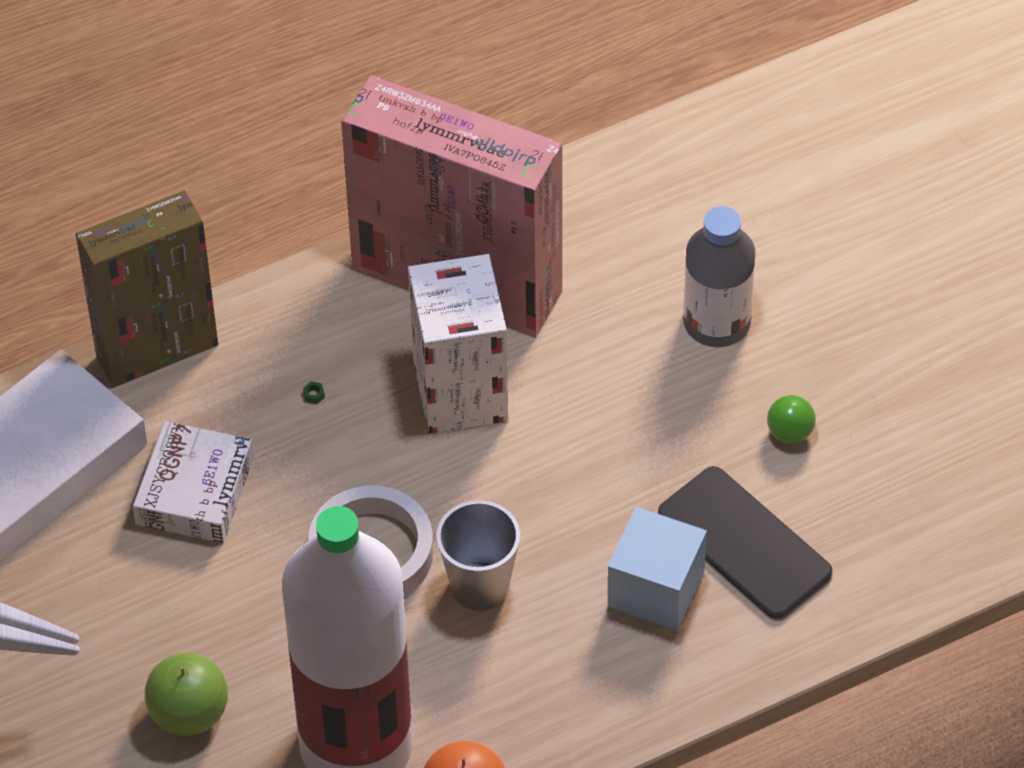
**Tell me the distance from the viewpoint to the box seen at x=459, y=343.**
311 cm

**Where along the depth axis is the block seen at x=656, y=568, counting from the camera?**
306 cm

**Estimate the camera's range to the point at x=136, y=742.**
304 cm

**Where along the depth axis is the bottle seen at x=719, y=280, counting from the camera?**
318 cm

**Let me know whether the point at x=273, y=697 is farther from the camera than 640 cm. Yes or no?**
no

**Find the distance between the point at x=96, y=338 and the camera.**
322 cm

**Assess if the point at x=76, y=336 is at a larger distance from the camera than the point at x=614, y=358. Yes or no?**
yes

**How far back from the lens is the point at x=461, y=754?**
296 cm

